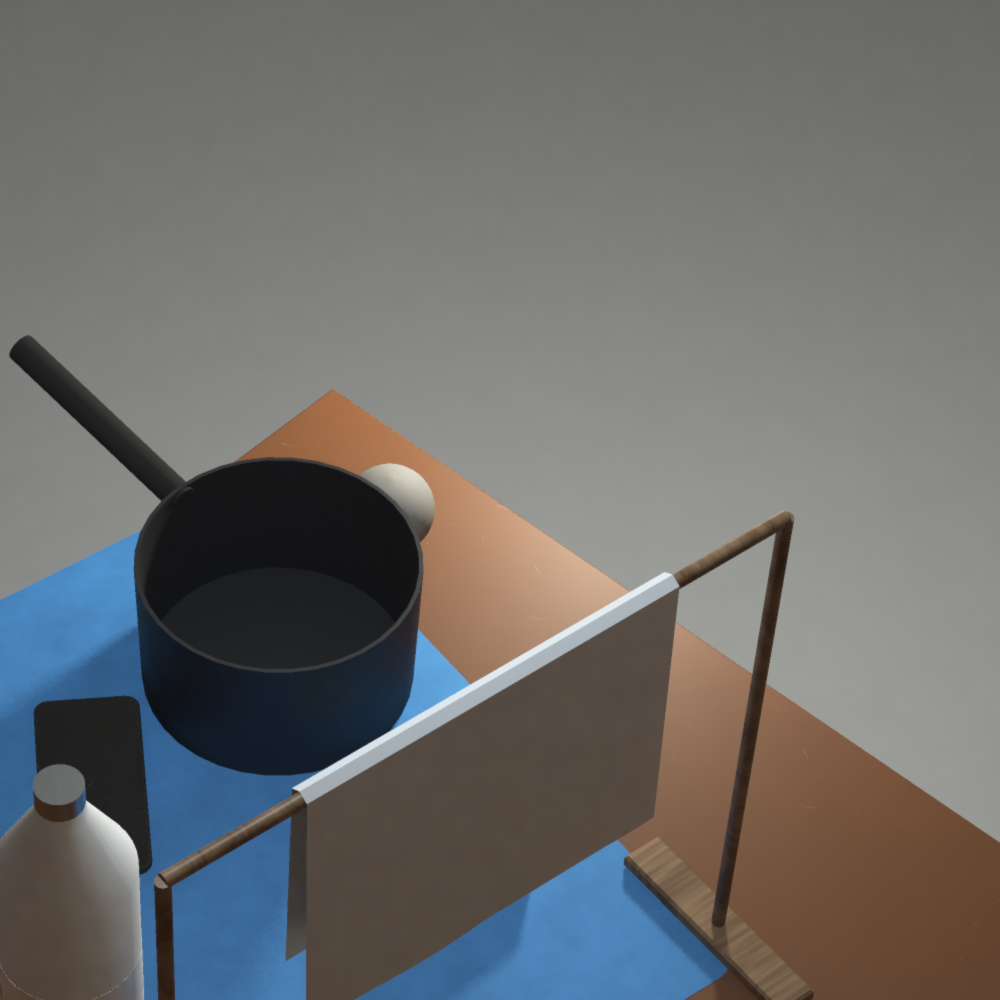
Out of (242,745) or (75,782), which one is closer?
(75,782)

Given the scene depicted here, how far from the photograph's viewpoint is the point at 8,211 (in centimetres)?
368.3

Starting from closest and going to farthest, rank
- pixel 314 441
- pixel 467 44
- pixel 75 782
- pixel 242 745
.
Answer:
pixel 75 782 < pixel 242 745 < pixel 314 441 < pixel 467 44

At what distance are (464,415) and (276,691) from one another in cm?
122.1

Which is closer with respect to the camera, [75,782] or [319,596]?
[75,782]

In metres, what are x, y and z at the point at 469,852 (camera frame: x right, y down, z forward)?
(-0.018, 0.205, 1.991)

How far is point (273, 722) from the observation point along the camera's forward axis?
233.9 centimetres

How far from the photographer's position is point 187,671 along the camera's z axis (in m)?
2.328

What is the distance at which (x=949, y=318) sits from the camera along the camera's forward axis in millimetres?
3647

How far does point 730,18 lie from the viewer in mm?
3971

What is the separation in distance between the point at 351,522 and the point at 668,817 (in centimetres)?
31.3

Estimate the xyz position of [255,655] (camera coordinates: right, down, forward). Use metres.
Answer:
(-0.175, 0.111, 2.452)

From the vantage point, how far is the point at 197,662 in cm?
231.3

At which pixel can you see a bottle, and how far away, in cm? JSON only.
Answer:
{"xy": [69, 899], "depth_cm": 200.0}

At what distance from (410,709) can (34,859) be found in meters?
0.487

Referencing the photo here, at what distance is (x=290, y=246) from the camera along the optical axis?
3.669 m

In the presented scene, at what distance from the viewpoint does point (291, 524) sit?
2.479 m

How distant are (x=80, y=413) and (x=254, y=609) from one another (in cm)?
19.1
